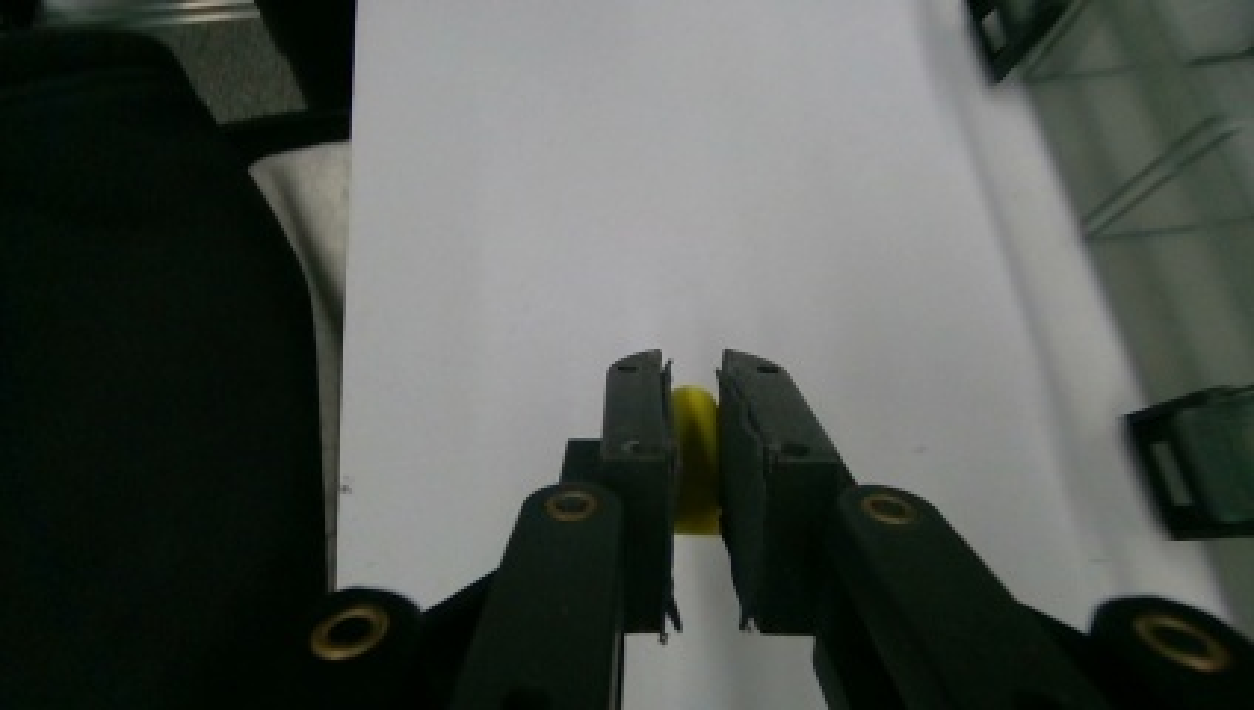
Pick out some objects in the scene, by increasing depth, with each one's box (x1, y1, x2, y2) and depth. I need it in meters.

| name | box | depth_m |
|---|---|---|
| clear plastic container | [1026, 0, 1254, 402] | 0.127 |
| black office chair | [0, 33, 328, 710] | 0.160 |

